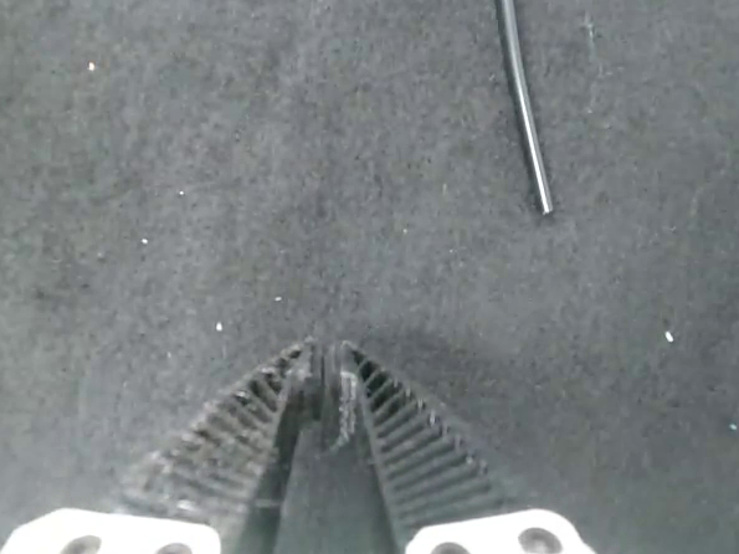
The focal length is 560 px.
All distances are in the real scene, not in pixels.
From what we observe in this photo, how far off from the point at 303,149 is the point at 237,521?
9.8cm

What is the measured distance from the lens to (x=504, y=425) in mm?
139

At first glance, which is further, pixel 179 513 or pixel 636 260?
pixel 636 260

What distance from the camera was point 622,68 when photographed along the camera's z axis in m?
0.154

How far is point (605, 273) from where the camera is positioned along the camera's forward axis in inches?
5.92

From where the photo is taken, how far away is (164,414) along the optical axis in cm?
13.8

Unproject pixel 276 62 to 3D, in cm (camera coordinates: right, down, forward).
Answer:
(-2.5, -5.8, 15.2)

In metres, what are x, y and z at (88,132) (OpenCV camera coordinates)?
(-0.075, -0.039, 0.149)

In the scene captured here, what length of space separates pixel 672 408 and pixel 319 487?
9.1 cm

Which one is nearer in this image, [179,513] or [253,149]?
[179,513]

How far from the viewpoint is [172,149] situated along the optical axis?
5.94 inches

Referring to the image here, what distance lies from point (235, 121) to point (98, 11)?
4.7 cm

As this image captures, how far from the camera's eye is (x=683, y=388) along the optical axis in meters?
0.145

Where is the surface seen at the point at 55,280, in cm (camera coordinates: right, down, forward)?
(-8.2, 0.1, 14.6)

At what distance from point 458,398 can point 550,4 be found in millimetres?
109

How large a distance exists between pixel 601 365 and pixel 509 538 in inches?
3.24

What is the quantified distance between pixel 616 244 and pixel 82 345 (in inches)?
5.59

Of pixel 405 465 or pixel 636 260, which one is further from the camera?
pixel 636 260

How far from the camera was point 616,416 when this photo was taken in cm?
14.6

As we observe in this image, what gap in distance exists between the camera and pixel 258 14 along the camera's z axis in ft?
0.495

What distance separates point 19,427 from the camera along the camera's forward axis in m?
0.142
